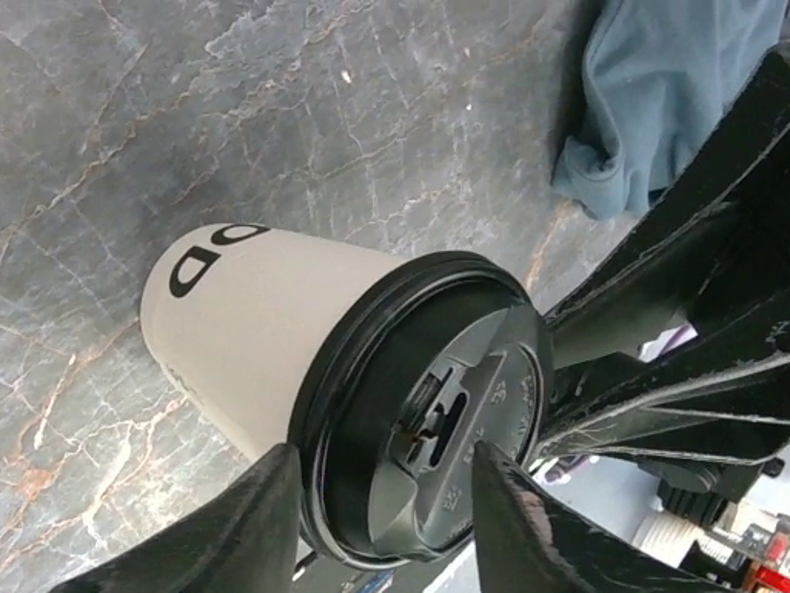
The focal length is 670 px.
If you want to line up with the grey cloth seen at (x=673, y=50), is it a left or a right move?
right

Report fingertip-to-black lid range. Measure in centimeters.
1.8

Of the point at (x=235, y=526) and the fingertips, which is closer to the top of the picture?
the fingertips

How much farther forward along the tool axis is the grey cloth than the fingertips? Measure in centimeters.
26.7

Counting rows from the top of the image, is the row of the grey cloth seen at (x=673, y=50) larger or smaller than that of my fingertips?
smaller

